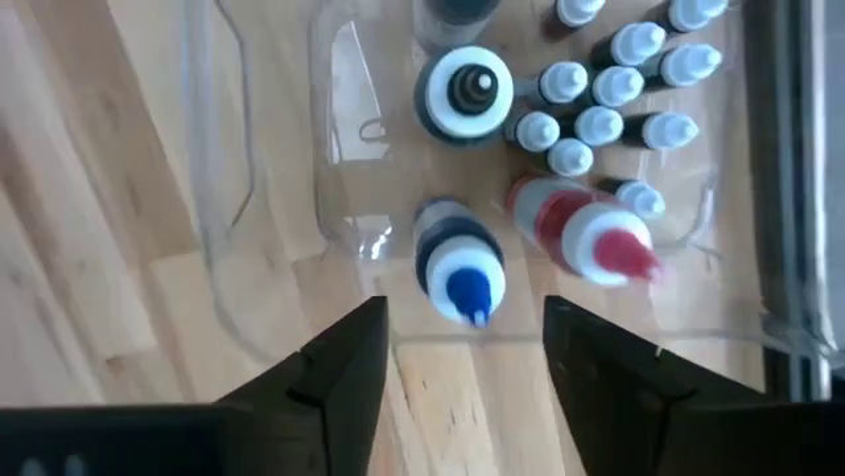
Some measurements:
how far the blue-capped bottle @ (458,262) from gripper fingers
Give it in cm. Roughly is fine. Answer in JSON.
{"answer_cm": 4}
